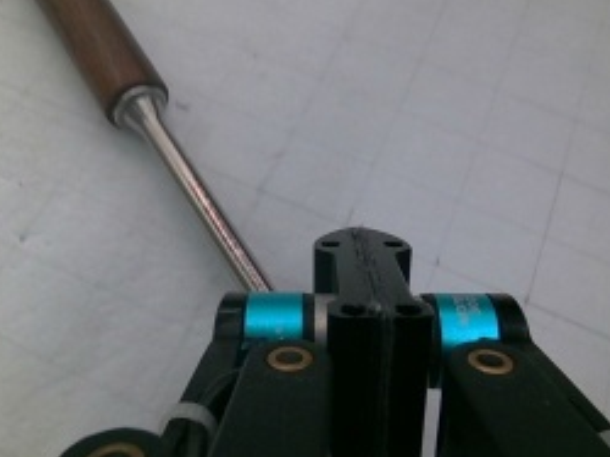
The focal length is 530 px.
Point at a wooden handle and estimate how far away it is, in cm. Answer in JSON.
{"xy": [113, 62], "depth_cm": 13.0}
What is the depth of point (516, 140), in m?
0.146
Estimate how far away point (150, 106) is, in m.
0.131
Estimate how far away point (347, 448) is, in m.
0.077
